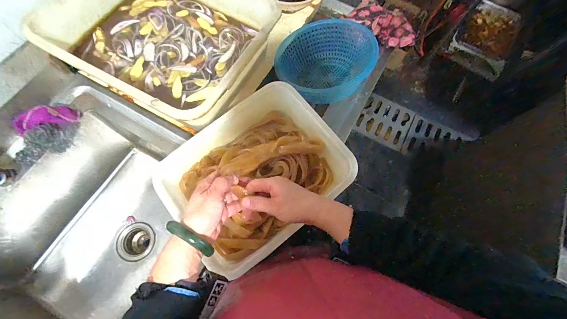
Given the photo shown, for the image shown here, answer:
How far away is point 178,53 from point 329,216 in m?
0.531

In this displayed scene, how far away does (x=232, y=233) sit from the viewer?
49.7cm

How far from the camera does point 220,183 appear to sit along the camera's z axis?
0.379 meters

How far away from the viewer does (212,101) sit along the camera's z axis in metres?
0.474

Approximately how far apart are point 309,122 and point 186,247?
1.113 ft

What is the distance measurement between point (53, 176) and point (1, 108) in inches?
7.53

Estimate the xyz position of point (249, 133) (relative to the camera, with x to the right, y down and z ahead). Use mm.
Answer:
(-76, -58, 587)

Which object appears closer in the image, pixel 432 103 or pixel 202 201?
pixel 202 201

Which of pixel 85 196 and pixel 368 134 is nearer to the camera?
pixel 85 196

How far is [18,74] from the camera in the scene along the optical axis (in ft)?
1.888

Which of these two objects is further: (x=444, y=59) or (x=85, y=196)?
(x=444, y=59)

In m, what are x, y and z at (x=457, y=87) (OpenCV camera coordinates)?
(1.056, -0.439, 1.567)

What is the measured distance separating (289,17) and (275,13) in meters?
0.186

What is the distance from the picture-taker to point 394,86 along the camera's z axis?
1.680 m

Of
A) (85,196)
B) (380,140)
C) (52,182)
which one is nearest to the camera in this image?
(52,182)

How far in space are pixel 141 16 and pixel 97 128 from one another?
0.338 m

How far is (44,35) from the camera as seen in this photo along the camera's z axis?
1.844ft

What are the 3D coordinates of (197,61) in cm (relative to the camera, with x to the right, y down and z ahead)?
(-20.4, -23.2, 61.4)

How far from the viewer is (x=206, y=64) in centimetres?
61.2

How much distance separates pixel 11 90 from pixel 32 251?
17.68 inches

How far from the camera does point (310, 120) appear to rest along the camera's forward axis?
0.535 metres

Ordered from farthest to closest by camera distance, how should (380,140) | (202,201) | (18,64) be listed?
(380,140) > (18,64) > (202,201)

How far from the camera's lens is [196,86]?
591 millimetres
